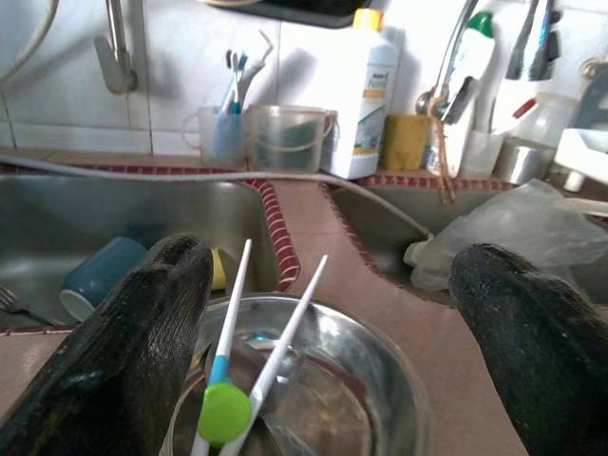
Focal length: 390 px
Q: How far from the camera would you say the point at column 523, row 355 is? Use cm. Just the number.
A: 7.3
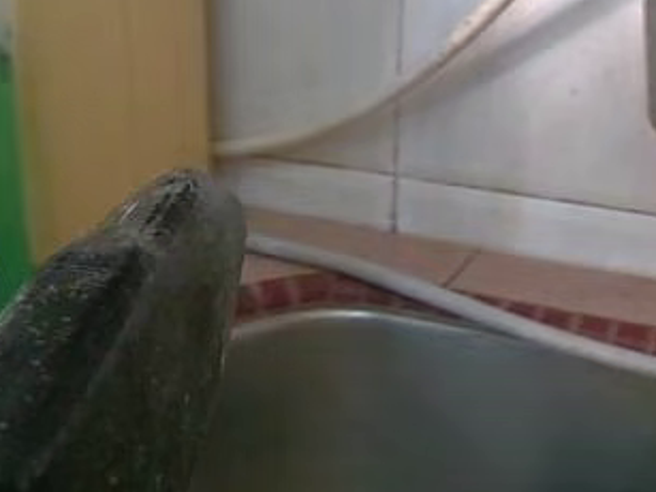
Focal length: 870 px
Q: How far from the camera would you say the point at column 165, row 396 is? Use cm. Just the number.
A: 7.9
